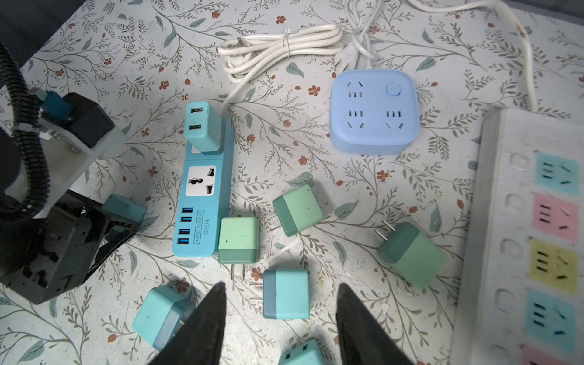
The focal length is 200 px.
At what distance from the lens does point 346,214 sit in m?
0.24

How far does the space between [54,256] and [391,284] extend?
303 mm

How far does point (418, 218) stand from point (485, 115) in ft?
0.50

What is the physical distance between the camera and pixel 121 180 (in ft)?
0.94

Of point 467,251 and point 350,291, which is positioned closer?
point 350,291

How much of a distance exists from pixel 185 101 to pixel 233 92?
0.266 ft

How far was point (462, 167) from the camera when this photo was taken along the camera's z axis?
0.782 ft

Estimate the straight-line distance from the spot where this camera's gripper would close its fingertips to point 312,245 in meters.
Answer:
0.15

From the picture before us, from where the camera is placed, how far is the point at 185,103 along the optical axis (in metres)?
0.31

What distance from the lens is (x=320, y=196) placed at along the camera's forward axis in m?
0.25

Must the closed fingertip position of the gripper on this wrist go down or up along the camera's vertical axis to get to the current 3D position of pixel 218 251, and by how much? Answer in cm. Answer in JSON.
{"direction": "down", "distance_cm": 2.3}

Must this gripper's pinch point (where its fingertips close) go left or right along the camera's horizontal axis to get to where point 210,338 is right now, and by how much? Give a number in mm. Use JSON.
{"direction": "left", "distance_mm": 25}

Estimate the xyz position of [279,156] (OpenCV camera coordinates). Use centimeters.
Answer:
(-0.2, -2.6, 26.9)

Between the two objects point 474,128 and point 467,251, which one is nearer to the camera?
point 467,251

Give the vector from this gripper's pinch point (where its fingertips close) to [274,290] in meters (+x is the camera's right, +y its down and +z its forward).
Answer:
(-0.005, 0.053, 0.107)

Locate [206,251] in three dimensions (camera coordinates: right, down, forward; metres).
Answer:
(-0.078, 0.072, 0.216)

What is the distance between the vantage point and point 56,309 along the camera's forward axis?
0.25 metres

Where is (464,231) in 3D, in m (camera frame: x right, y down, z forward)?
(0.198, 0.054, 0.220)

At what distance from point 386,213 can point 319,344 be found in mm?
146

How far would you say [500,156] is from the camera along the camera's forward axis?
0.21 m

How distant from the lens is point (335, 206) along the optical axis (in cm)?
24.3

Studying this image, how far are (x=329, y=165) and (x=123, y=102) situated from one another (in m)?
0.33

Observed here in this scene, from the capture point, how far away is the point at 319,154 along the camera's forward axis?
264 mm

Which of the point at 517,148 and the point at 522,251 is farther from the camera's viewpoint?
the point at 517,148

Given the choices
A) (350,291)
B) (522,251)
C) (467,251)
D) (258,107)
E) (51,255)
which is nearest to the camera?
(350,291)

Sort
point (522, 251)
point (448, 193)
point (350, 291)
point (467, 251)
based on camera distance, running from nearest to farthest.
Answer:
point (350, 291)
point (522, 251)
point (467, 251)
point (448, 193)

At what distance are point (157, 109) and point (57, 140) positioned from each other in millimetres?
160
